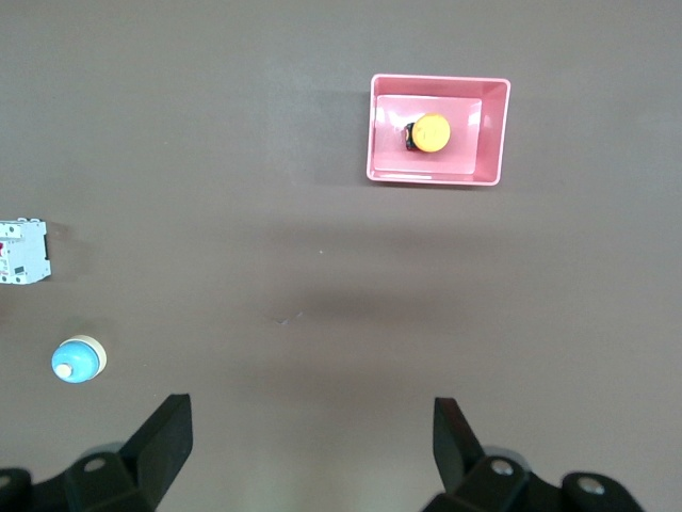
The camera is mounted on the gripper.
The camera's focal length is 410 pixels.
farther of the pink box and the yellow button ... the pink box
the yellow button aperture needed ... 4 cm
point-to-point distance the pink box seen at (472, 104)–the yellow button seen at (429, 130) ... 11 cm
